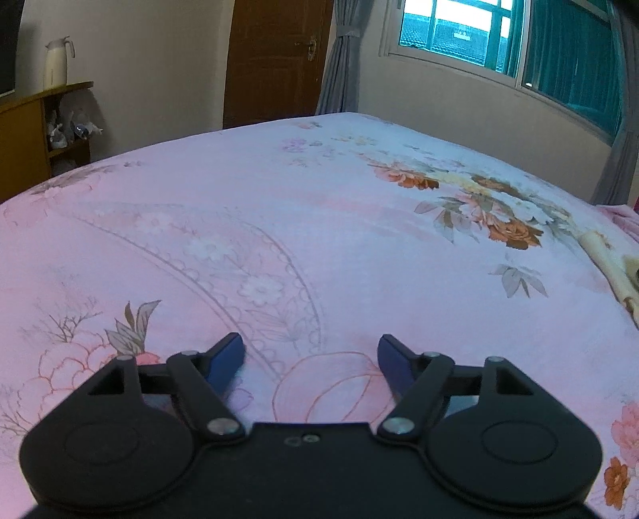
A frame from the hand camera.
From the viewpoint of this photo, the surface at x=267, y=363 is one hundred thirty-four millimetres away.
The photo places the surface at x=154, y=64 at a depth of one thousand three hundred fifty-four millimetres.
The z-distance from the camera to the surface at x=247, y=347 is one hundred thirty-nine millimetres.
